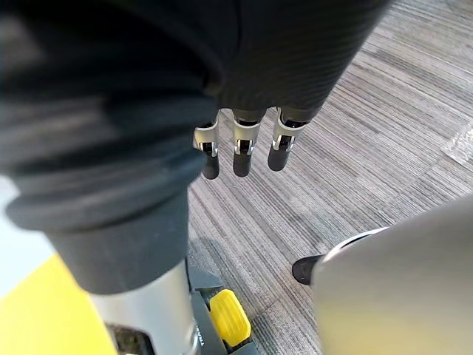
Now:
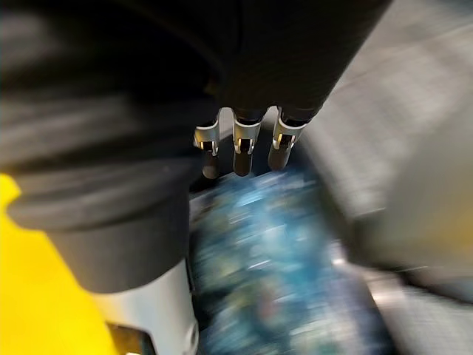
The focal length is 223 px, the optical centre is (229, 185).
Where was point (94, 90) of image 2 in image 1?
on the gripper
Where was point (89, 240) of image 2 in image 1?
on the gripper
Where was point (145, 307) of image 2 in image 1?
on the gripper
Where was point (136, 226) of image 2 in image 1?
on the gripper
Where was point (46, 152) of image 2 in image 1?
on the gripper
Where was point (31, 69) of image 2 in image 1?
on the gripper
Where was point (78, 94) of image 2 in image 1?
on the gripper
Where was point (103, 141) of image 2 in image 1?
on the gripper
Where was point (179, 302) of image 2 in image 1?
on the gripper
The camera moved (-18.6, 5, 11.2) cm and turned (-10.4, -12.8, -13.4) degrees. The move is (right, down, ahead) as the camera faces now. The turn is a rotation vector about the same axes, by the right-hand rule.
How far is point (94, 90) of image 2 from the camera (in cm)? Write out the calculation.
Same point in image 1: it moves with the camera, so can't triangulate
Depth by eye ~ 4.2 cm
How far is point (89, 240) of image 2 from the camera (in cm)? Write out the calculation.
Same point in image 1: it moves with the camera, so can't triangulate
Depth by eye ~ 5.5 cm
